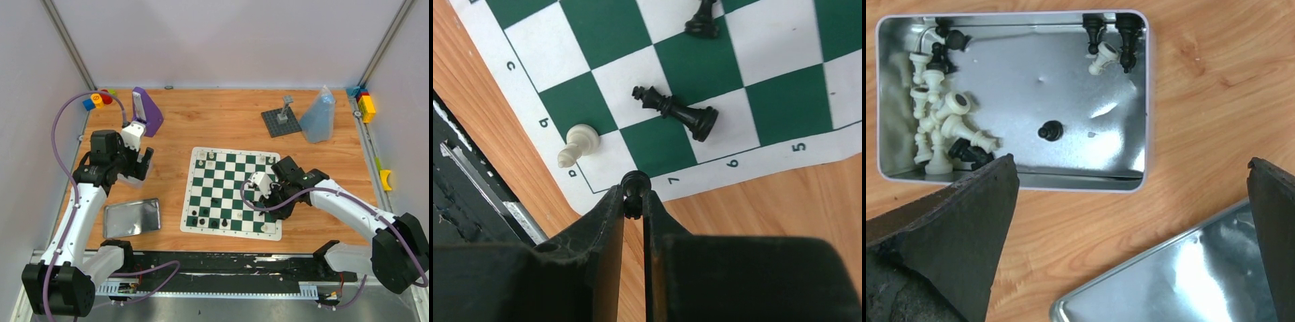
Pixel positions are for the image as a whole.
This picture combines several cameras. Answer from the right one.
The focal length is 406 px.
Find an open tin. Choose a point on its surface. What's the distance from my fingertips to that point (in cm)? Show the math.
Where the fingertips would meet: pixel (1132, 166), depth ~ 14.9 cm
Open tin: pixel (1148, 106), depth ~ 25.0 cm
Forward = object depth - fingertip depth = 25.0 - 14.9 = 10.1 cm
Right of the fingertips ~ 0.9 cm
Down from the fingertips ~ -2.5 cm
Total distance = sqrt(forward**2 + right**2 + down**2) = sqrt(10.1**2 + 0.9**2 + (-2.5)**2) = 10.4 cm
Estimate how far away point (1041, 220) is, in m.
0.317
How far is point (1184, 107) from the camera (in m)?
0.296
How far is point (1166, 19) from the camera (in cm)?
29.6
